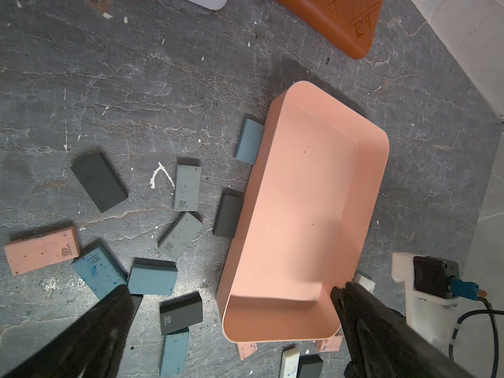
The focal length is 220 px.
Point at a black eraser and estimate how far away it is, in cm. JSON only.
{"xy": [182, 310], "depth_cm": 22.8}
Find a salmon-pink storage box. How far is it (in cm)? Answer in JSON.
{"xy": [320, 166], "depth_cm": 29.5}
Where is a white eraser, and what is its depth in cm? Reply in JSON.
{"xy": [289, 362], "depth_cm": 30.0}
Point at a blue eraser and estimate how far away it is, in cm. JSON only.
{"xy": [94, 265], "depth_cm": 19.1}
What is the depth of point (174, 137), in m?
0.218
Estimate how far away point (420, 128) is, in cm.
39.4
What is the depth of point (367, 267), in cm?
36.6
